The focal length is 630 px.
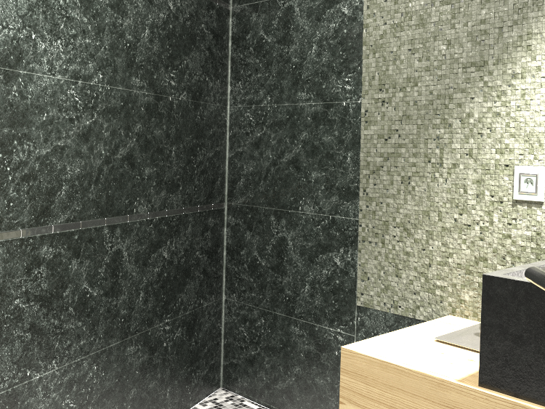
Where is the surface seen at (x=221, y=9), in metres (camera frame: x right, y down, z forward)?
(-0.28, -1.08, 3.55)

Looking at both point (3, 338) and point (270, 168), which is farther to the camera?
point (270, 168)

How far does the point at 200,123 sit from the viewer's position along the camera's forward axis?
343cm

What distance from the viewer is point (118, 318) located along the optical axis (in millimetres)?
2919

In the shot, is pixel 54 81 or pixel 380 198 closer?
pixel 54 81

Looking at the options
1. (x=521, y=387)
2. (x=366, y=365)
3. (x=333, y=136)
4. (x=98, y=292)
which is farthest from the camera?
(x=333, y=136)

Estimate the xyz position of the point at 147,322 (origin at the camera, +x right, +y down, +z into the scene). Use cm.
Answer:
(-57, 55, 311)

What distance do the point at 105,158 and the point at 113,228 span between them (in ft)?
1.00

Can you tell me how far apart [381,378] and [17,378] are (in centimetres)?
129

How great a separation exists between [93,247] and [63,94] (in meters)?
0.63

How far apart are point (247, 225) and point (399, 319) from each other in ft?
3.75

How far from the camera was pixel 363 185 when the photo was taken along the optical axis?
291 centimetres

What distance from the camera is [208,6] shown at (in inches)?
135

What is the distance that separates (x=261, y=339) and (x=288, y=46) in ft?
5.15

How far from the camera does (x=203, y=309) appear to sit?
3.59m

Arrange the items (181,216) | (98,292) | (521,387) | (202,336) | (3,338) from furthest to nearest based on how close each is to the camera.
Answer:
(202,336)
(181,216)
(98,292)
(3,338)
(521,387)

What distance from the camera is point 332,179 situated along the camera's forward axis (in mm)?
3068

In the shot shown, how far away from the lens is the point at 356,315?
2.98m

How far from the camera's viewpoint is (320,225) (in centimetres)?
314

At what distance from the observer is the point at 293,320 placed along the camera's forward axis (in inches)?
131

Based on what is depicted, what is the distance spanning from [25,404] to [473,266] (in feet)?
5.67

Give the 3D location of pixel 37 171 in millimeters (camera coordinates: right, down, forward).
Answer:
(-830, -123, 2436)
